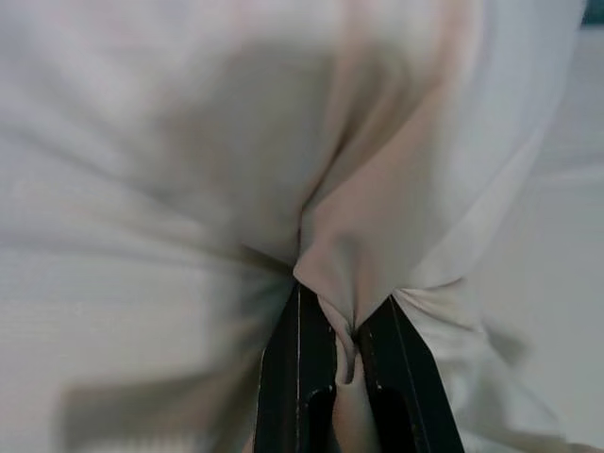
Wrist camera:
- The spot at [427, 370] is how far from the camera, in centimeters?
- About 6.9 centimeters.
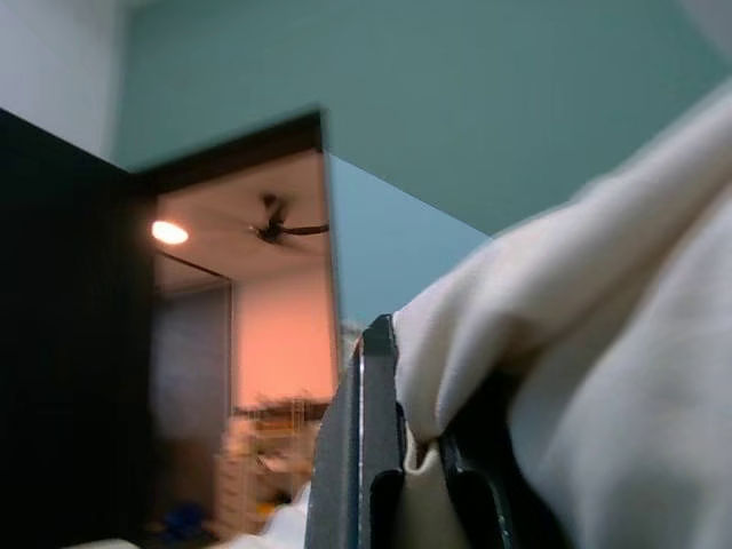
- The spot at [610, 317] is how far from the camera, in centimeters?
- About 6.2 centimeters.
